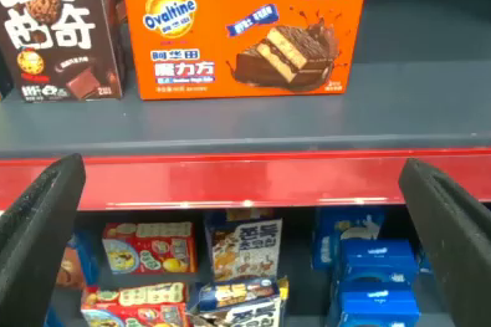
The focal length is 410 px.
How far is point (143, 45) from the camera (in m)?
0.318
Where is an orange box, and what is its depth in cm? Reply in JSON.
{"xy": [244, 26], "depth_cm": 31.3}
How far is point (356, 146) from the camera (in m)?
0.311
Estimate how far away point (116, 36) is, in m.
0.331
